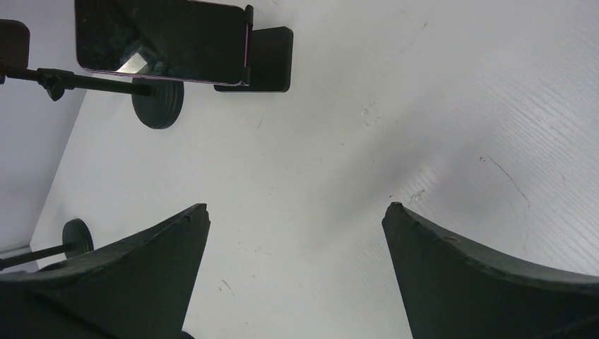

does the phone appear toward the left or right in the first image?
Left
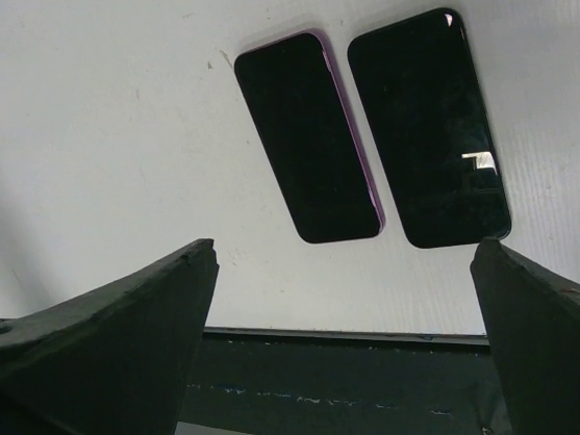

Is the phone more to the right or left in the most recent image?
Right
